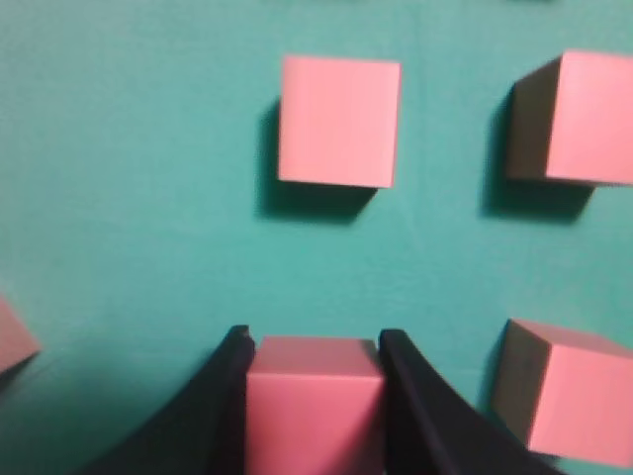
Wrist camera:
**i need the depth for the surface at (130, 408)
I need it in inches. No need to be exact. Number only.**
7

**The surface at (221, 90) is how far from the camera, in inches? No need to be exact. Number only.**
7

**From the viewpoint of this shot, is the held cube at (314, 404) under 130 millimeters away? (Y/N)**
Y

